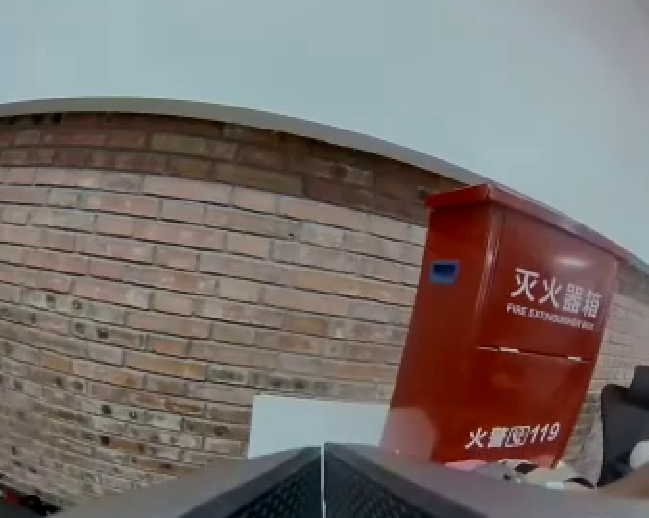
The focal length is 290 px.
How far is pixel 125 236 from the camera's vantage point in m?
0.68

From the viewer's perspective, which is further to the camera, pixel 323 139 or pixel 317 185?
pixel 317 185

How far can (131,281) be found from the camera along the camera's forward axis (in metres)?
0.68

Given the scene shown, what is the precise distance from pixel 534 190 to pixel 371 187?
18.50 inches

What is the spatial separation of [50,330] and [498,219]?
42.70 inches

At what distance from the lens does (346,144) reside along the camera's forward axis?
701mm

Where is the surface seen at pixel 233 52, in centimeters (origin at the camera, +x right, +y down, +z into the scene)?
(-20.0, -47.3, 58.5)

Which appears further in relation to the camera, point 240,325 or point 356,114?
point 240,325

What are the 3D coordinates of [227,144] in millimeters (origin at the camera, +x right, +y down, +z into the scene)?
(-247, -300, 719)

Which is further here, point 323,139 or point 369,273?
point 369,273

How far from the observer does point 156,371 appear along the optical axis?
685mm

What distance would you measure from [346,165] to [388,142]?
150 mm

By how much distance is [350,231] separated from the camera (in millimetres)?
775

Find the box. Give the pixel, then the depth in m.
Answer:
[504,355], 0.368 m

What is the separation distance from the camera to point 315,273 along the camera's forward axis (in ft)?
2.49

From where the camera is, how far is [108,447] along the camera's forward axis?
0.65 meters

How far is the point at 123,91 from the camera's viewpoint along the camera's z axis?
54.4 cm

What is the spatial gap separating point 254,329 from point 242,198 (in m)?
0.34
